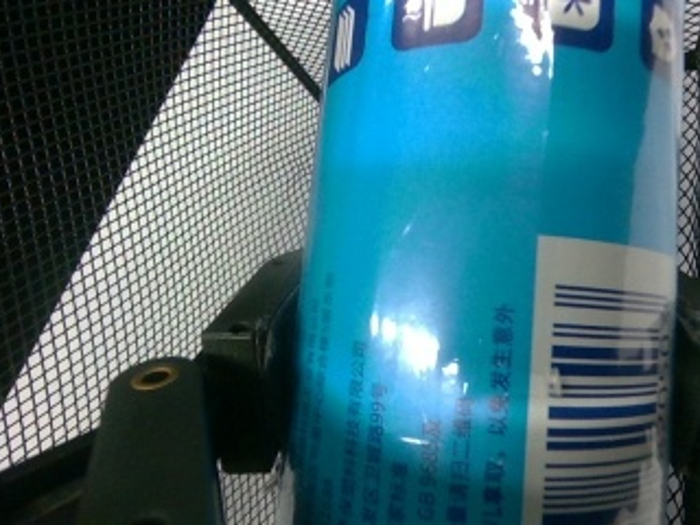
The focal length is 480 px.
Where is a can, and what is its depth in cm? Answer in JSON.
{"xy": [480, 272], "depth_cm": 5.9}
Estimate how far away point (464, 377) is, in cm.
5.9
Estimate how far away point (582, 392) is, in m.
0.060
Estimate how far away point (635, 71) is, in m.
0.062
